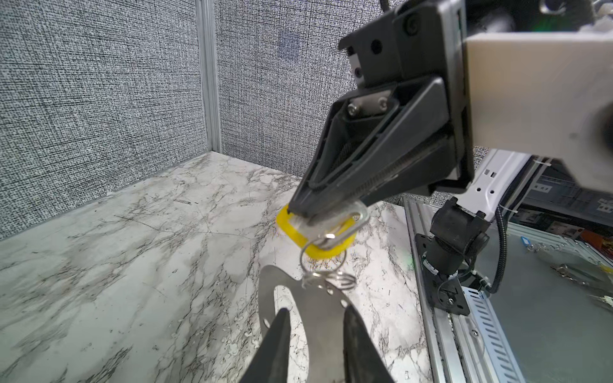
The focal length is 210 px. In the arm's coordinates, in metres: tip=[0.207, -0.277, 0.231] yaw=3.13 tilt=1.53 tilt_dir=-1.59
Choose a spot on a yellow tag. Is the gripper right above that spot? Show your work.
Yellow tag: pixel (314, 251)
Where the gripper would land: (313, 320)
Error right in the picture ≈ -0.005 m
Error up in the picture ≈ 0.002 m
Picture right, in the arm's axes = (cos(yaw), sin(yaw)) = (cos(3.13), sin(3.13)) = (-1.000, 0.012)
Picture up, in the arm's axes = (-sin(yaw), cos(yaw)) = (-0.012, -1.000)
Move = error right × picture right + error up × picture up = -0.005 × (-1.000, 0.012) + 0.002 × (-0.012, -1.000) = (0.005, -0.002) m
Goal = tip + move = (0.207, -0.277) + (0.005, -0.002) = (0.212, -0.279) m
Length of the move = √(0.005² + (-0.002)²) = 0.005 m
Lined up (within 0.02 m)? 0.005 < 0.02, so yes
